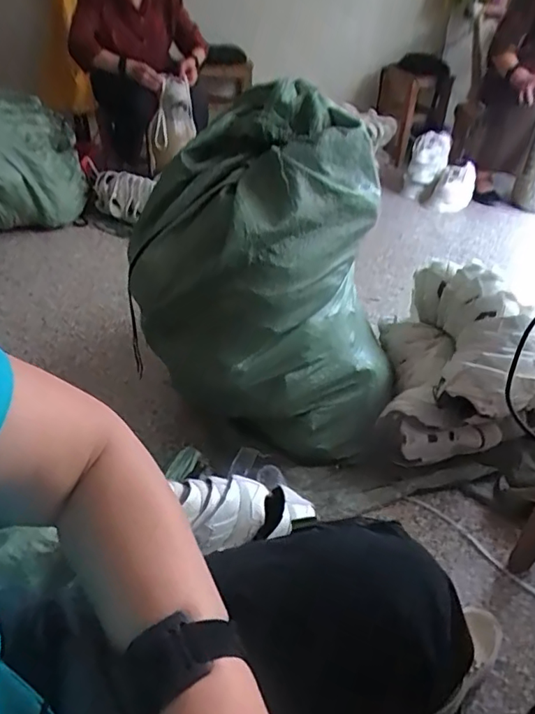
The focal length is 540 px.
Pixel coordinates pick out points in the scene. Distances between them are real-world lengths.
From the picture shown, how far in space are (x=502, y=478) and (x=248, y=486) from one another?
51.0cm

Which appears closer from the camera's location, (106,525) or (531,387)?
(106,525)

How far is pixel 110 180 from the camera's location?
201.1 centimetres

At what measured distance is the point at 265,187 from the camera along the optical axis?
2.927ft

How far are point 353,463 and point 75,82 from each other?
2.174 metres

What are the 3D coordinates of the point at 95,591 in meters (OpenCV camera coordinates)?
(-0.105, 0.143, 0.328)

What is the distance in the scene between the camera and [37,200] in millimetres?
1808

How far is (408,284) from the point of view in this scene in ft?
5.758

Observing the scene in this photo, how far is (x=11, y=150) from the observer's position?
174.3 centimetres

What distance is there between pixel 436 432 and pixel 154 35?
69.75 inches

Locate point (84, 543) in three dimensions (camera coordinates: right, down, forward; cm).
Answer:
(-11.5, 11.7, 33.5)

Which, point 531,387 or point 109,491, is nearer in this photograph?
point 109,491

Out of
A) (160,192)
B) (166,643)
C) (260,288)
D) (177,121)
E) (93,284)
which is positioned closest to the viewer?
(166,643)

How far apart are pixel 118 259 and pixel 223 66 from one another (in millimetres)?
1247

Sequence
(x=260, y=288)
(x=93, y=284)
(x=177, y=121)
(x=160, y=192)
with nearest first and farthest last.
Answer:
(x=260, y=288), (x=160, y=192), (x=93, y=284), (x=177, y=121)

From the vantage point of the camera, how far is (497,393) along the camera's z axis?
2.985 feet

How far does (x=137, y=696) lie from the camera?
275mm

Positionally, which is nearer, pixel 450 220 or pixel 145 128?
pixel 145 128

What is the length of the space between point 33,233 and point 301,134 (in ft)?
4.174

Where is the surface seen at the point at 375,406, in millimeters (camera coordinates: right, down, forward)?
(218, 99, 1080)

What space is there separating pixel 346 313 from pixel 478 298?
0.829 ft

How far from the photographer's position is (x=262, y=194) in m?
0.891

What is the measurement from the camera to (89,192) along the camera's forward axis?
2.101 m
